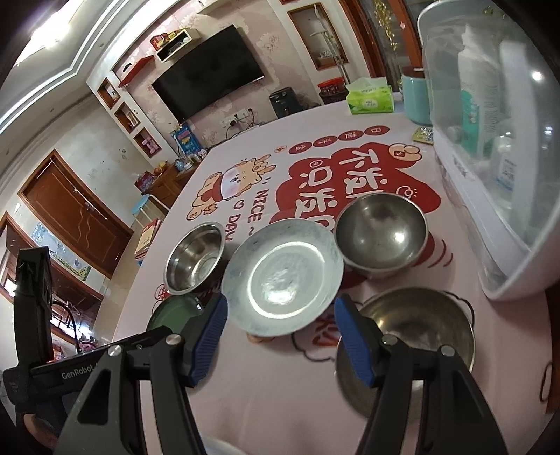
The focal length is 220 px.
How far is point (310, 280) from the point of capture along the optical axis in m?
0.271

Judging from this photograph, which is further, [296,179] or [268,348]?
[296,179]

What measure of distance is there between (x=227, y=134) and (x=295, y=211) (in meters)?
2.070

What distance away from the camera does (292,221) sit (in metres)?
0.321

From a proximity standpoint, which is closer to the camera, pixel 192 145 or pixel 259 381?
pixel 259 381

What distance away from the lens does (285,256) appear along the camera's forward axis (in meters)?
0.311

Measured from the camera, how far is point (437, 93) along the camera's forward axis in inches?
6.61

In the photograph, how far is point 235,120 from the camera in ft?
6.260

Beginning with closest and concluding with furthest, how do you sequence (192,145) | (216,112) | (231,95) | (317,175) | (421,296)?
(421,296) → (317,175) → (231,95) → (216,112) → (192,145)

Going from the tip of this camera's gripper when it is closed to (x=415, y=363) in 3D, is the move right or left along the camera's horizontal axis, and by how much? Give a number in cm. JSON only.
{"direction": "right", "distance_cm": 5.2}

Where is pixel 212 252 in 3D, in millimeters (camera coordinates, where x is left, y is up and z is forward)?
(130, -23, 390)

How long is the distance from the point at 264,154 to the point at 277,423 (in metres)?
0.610

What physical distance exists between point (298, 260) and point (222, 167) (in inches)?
19.85

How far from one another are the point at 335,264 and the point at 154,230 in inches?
46.12

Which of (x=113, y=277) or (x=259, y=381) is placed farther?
(x=113, y=277)

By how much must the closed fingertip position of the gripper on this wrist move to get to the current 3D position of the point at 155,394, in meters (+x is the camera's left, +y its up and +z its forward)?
(0.040, -0.011, -0.084)

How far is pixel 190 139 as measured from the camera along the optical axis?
2.062m

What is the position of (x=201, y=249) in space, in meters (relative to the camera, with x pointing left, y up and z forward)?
(0.155, -0.017, 0.398)

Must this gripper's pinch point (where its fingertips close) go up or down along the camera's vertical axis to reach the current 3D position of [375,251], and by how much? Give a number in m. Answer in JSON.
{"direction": "up", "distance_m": 0.024}

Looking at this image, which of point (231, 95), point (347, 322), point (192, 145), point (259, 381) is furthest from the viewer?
point (192, 145)

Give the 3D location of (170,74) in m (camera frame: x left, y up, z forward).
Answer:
(1.095, 1.644, 1.426)

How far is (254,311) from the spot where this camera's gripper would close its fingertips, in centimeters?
16.1

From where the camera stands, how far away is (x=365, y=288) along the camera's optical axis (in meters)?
0.242

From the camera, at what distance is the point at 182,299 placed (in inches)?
13.65

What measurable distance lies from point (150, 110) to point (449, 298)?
2.813 meters

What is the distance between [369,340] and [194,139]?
8.334 ft

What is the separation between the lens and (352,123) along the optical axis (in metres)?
0.492
